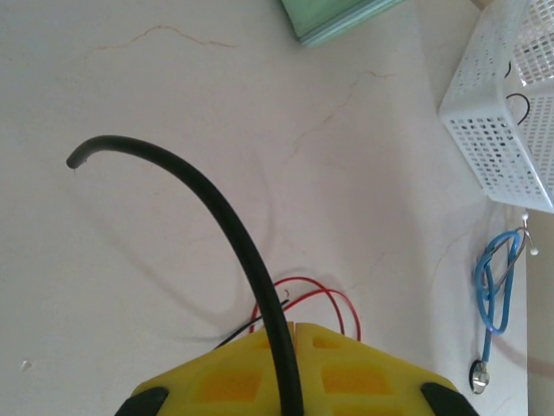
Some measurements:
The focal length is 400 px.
Q: I'd like the distance from the camera to the blue stethoscope at 496,278.
A: 150 mm B: 303 mm C: 611 mm D: 75 mm
A: C
Q: Can you tell how far the spot at 43,60 is from the camera?
A: 251 mm B: 148 mm
A: A
Q: How far into the scene is the spot at 143,337, counting from the camera?
A: 130 mm B: 280 mm
A: B
Q: The spot at 106,344 is further than the spot at 275,413 by how much?
A: 206 mm B: 100 mm
A: A
Q: please estimate depth for the spot at 483,303
A: 1148 mm B: 552 mm
A: B
Q: Quick one: depth of the spot at 348,26?
A: 321 mm B: 710 mm C: 477 mm
A: A
